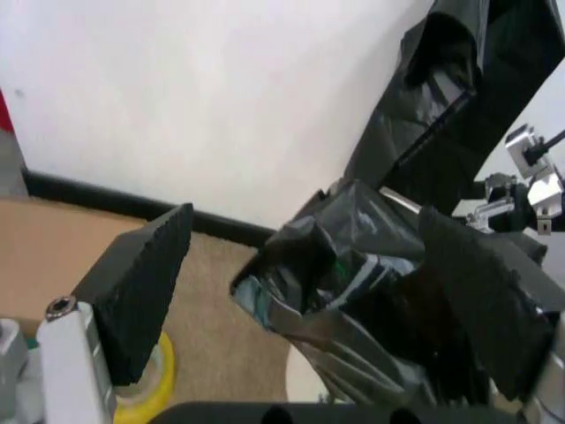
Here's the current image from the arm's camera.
The distance separating the bag at <371, 265> and point <455, 26> is roughly 28.1 cm.
As the crow flies, point <41, 211> to point <478, 378> is 72.7 cm.
The real-world distance between point <365, 314> and point <429, 195> is approximately 38.9 cm.
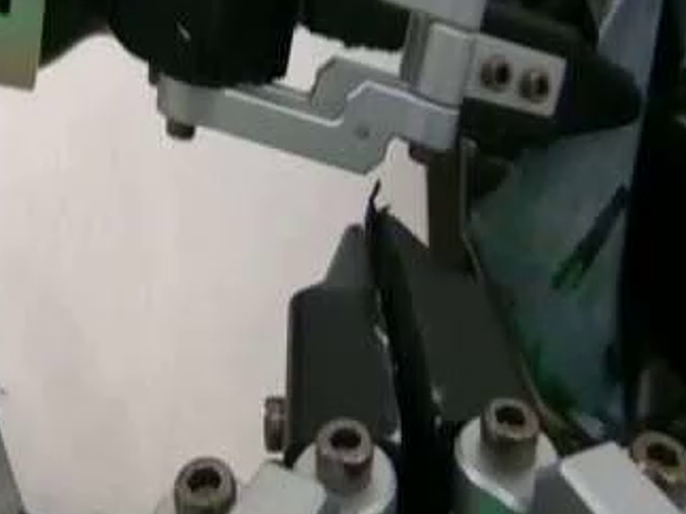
The distance separating point <190, 370> and point <100, 459> is roughly 19.6 cm.
As the crow flies, point <81, 360> to point <326, 9> is 66.1 cm.
The real-world distance between point <340, 20> and point <357, 134> is approximately 1.9 cm.
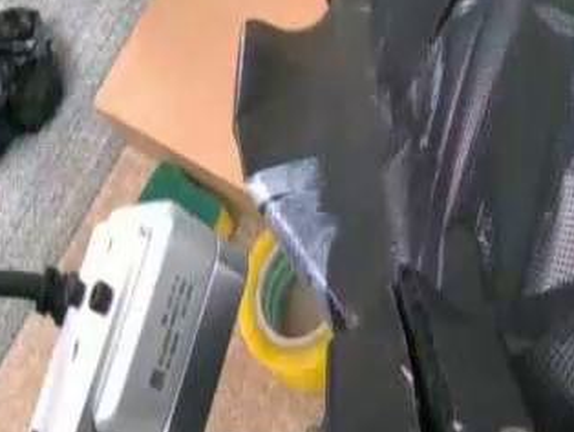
The distance separating point <395, 290> and point <467, 10> is roughly 6.0 cm.
As the crow flies, point <214, 158> to point <282, 367> is 18.4 cm.
The real-world distance between point <372, 136> and point <474, 134> is approximately 2.8 cm.
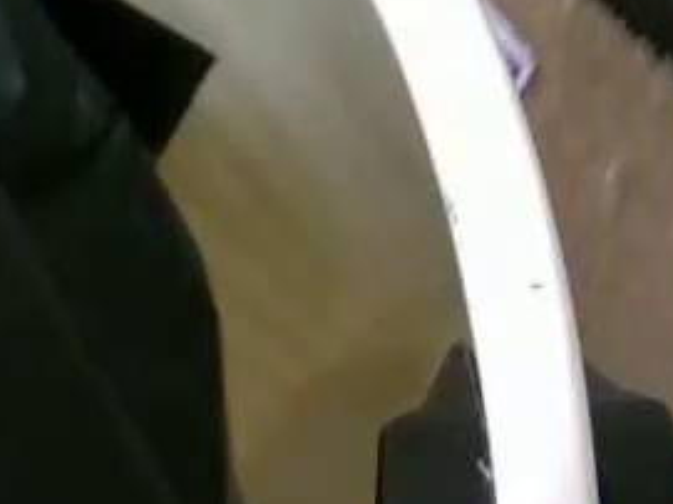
The distance separating point <634, 222> and point <634, 214> is roughly 0.3 cm.
As the crow flies, point <666, 43> to point <656, 264> is 8.3 cm.
